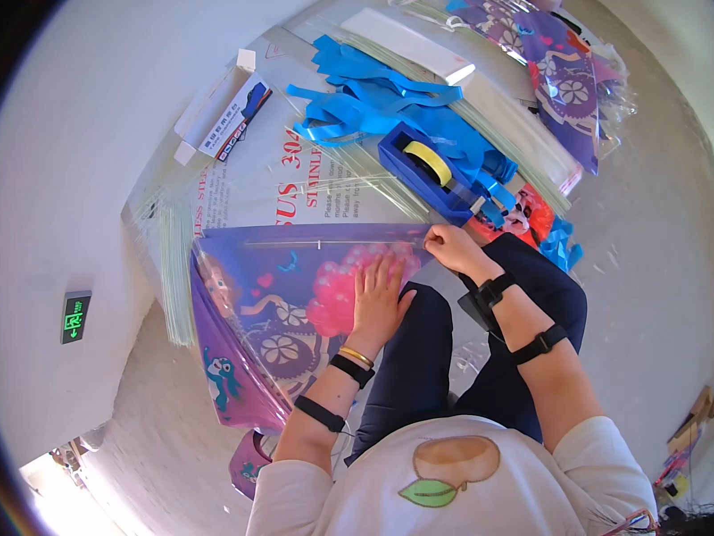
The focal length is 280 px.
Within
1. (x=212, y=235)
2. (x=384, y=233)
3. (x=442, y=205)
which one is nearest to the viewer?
(x=442, y=205)

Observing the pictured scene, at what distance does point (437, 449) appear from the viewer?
23.3cm

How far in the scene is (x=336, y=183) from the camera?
536 mm

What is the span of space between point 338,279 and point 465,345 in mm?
651

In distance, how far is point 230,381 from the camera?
22.96 inches

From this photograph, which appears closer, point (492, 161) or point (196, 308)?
point (492, 161)

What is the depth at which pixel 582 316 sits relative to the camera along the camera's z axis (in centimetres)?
33.7

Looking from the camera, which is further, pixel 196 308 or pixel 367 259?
pixel 196 308

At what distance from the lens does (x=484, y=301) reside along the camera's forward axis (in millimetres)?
361

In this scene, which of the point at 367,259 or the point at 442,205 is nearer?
the point at 442,205

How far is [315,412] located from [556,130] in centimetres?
72.6

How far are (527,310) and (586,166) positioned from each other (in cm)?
43.4

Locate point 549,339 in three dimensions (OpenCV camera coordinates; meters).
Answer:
(0.241, 0.091, 0.277)

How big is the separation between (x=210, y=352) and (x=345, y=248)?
1.382ft

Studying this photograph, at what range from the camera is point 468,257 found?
0.376 metres

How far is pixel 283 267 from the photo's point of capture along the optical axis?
558mm

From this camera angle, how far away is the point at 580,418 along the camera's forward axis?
0.198 metres

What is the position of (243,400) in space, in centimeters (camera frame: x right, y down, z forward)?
(-28.9, 32.2, 58.2)

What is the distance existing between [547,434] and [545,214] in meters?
0.755

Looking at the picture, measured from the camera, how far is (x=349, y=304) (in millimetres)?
538

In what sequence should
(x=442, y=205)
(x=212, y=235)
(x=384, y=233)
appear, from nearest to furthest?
(x=442, y=205)
(x=384, y=233)
(x=212, y=235)

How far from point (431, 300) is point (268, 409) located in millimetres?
459

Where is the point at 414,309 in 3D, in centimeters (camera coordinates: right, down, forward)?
(10.3, 7.5, 48.4)
